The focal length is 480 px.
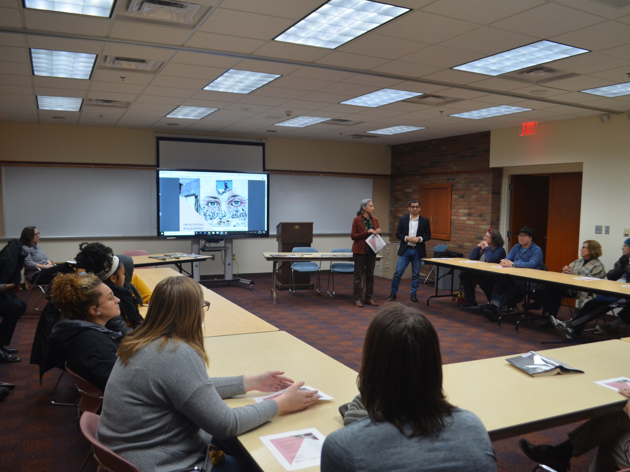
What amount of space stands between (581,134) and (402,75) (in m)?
3.49

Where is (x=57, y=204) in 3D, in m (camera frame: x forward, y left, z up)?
(8.31, 4.38, 0.54)

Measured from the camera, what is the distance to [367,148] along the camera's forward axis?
34.5 feet

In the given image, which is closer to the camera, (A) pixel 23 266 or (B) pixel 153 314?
(B) pixel 153 314

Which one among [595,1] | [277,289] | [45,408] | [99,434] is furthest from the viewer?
[277,289]

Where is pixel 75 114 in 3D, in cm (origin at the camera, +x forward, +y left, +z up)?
(733, 359, 182)

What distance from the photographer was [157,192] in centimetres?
837

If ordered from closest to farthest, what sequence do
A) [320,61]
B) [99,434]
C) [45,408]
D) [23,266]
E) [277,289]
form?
[99,434] → [45,408] → [320,61] → [23,266] → [277,289]

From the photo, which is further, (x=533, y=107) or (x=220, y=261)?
(x=220, y=261)

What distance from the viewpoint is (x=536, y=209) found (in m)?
8.43

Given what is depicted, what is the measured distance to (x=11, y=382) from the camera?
397cm

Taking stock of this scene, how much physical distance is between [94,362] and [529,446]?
2232 mm

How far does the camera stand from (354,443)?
103 cm

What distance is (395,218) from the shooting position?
10642 mm

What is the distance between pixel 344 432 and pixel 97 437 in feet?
3.27

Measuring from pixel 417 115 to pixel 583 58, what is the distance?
3.04 meters

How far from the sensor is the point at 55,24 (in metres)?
3.59

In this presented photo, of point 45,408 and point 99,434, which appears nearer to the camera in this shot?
point 99,434

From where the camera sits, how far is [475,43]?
3.83 m

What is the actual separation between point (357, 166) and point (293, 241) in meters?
2.79

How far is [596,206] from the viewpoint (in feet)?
21.9

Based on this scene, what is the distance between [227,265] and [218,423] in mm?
7602

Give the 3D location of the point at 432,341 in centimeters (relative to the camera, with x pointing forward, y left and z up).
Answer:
(110, -27, -24)
